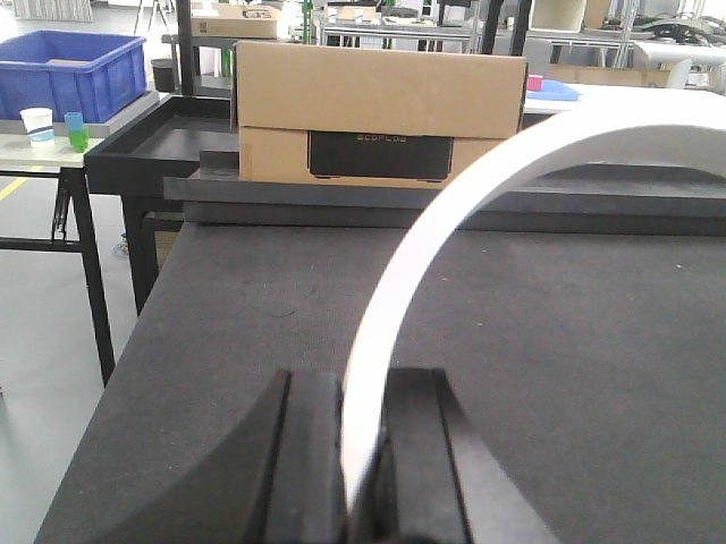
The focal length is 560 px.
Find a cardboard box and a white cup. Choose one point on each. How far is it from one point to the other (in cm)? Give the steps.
Cardboard box: at (336, 116), depth ~ 93.1 cm
White cup: at (36, 118), depth ~ 139.5 cm
Gap across the image ~ 75.7 cm
Depth gap = 139.5 - 93.1 = 46.4 cm
Distance = sqrt(gap across the image**2 + depth gap**2) = sqrt(75.7**2 + 46.4**2) = 88.8 cm
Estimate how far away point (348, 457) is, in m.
0.085
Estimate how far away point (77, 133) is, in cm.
138.6
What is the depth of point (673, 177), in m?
1.219
